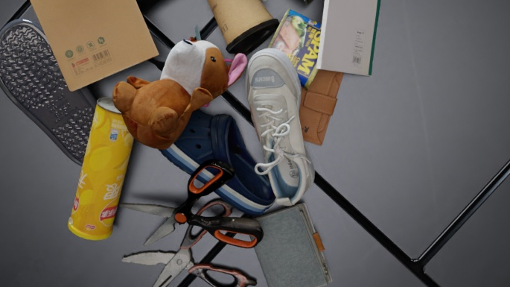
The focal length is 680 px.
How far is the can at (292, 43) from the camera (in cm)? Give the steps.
Edges: (289, 9), (306, 86)
Physical span parallel to the image plane ≈ 12.2 cm
Apparent span = √((306 − 289)² + (86 − 9)²) = 79 px
Depth = focal length × physical span / apparent span = 680 × 12.2 / 79 = 105.0 cm
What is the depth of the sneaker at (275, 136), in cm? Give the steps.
Edges: (264, 48), (290, 205)
Physical span parallel to the image plane ≈ 23.6 cm
Apparent span = √((290 − 264)² + (205 − 48)²) = 159 px
Depth = focal length × physical span / apparent span = 680 × 23.6 / 159 = 100.9 cm
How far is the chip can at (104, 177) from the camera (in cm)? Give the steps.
Edges: (111, 100), (78, 237)
Physical span parallel to the image plane ≈ 21.7 cm
Apparent span = √((111 − 78)² + (237 − 100)²) = 141 px
Depth = focal length × physical span / apparent span = 680 × 21.7 / 141 = 104.7 cm
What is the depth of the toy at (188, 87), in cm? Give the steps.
Edges: (130, 133), (217, 46)
Physical span parallel to the image plane ≈ 17.8 cm
Apparent span = √((217 − 130)² + (133 − 46)²) = 123 px
Depth = focal length × physical span / apparent span = 680 × 17.8 / 123 = 98.4 cm
